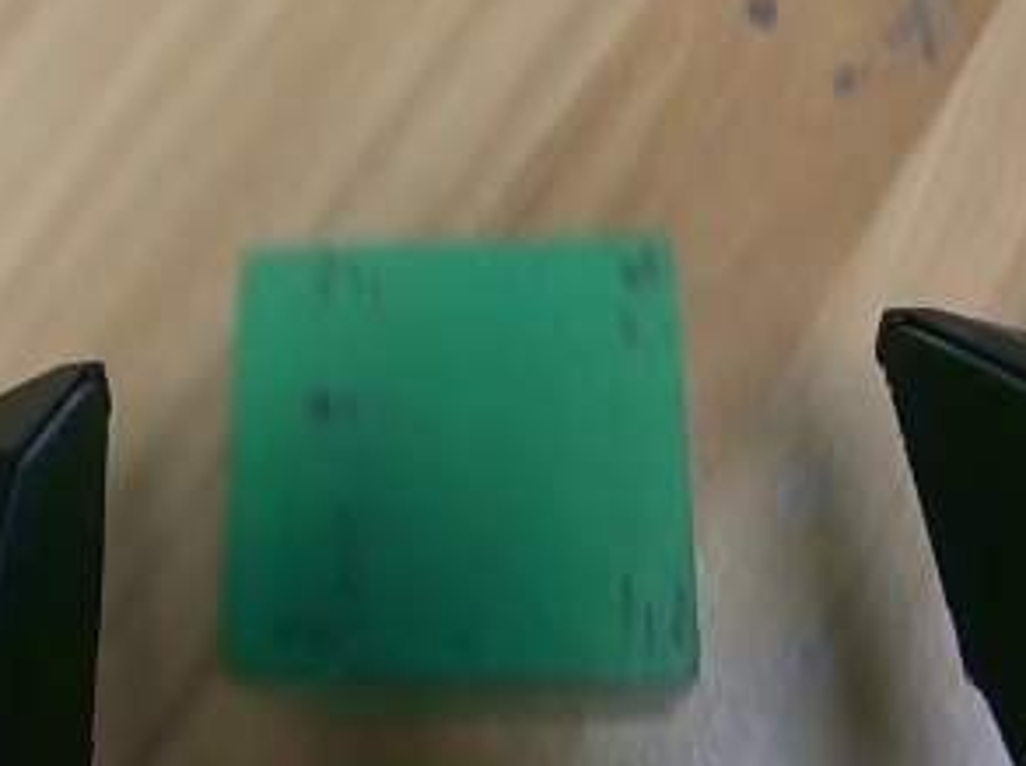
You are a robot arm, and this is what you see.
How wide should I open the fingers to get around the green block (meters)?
Around 0.041 m.
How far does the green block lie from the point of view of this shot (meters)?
Around 0.122 m.
